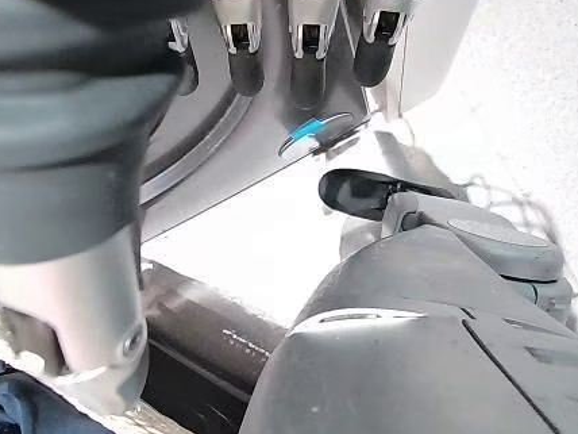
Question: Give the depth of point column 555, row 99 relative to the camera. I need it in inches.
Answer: 24.1 in.

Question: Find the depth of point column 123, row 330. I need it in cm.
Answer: 7.7 cm.

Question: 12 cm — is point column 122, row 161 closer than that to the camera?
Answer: Yes.

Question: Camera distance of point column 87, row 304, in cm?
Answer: 6.9 cm.

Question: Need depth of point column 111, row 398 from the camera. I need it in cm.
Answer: 8.3 cm.

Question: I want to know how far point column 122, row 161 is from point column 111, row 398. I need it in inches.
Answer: 2.0 in.

